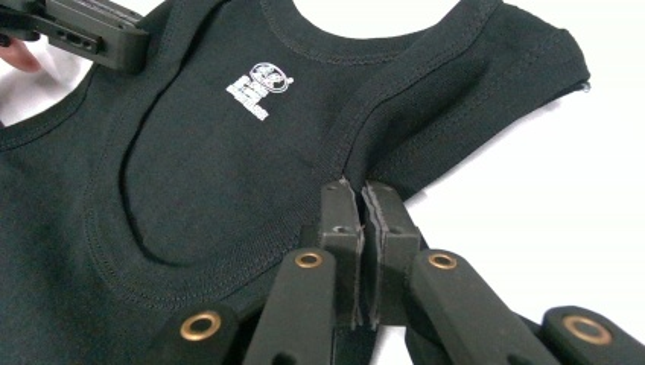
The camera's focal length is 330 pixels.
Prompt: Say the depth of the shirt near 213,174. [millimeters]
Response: Roughly 114 mm from the viewpoint.

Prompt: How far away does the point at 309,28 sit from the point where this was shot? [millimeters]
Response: Approximately 137 mm.

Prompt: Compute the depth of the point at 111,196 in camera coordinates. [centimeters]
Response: The depth is 13 cm.

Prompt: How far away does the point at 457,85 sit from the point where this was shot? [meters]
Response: The point at 457,85 sits about 0.09 m away.

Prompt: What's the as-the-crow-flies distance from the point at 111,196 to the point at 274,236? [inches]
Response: It comes to 3 in.

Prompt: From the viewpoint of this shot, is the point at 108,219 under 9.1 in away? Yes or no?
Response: Yes

